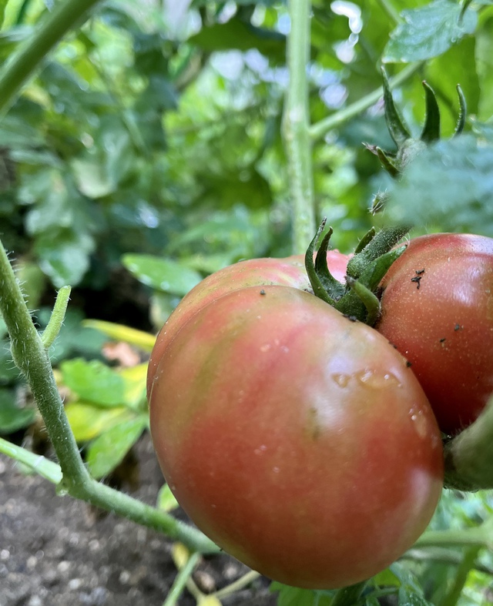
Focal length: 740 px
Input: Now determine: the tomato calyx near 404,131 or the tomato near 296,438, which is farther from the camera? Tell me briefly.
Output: The tomato calyx is farther.
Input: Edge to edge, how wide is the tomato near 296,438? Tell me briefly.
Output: About 3.0 inches across.
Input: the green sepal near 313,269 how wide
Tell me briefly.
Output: The green sepal near 313,269: about 0.2 inches.
